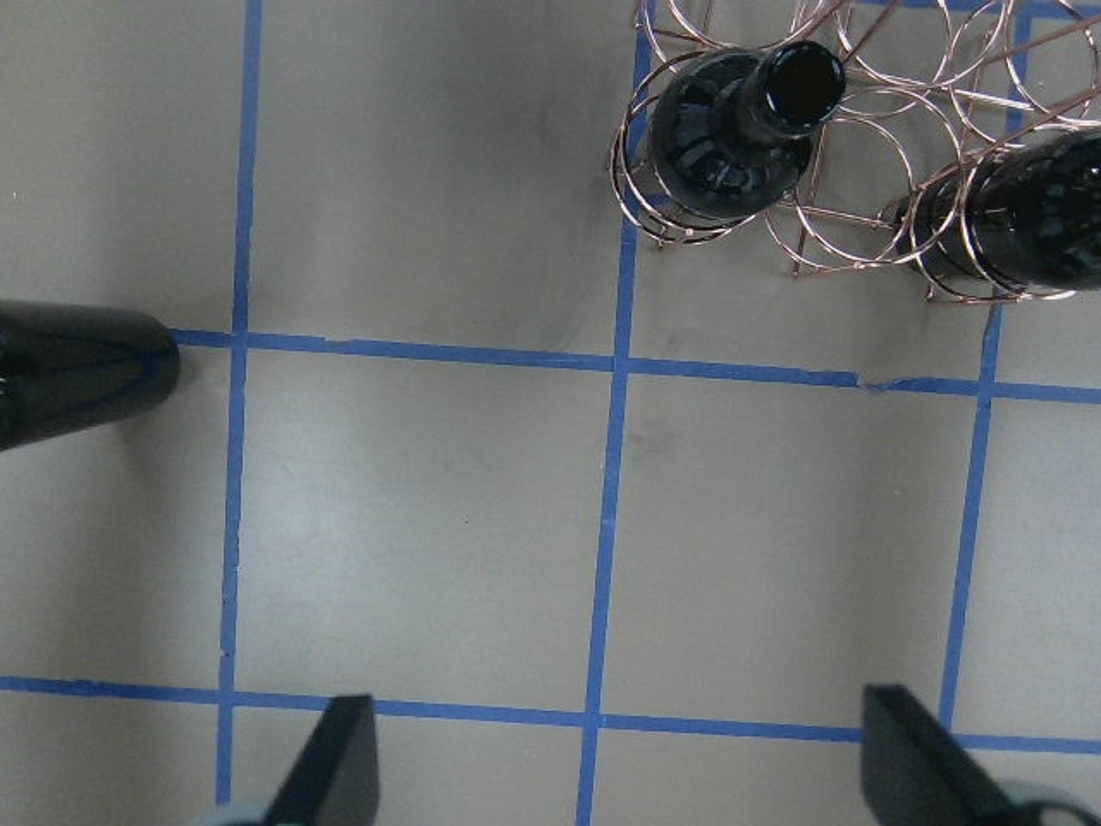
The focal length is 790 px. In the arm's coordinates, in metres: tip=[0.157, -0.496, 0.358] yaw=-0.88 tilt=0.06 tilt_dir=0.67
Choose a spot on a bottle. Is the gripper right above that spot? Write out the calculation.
Bottle: at (81, 369)
Where the gripper would land: (574, 481)
Error right in the image ≈ -0.245 m
Error up in the image ≈ 0.075 m
Image right, in the arm's axes = (cos(yaw), sin(yaw)) = (cos(-0.88), sin(-0.88)) = (0.637, -0.771)
Image up, in the arm's axes = (-sin(yaw), cos(yaw)) = (0.771, 0.637)
Move = error right × image right + error up × image up = -0.245 × (0.637, -0.771) + 0.075 × (0.771, 0.637) = (-0.098, 0.237) m
Target = tip + move = (0.157, -0.496) + (-0.098, 0.237) = (0.059, -0.259) m
Length of the move = √((-0.098)² + 0.237²) = 0.256 m
Lined up (within 0.02 m)? 0.256 ≥ 0.02, so no
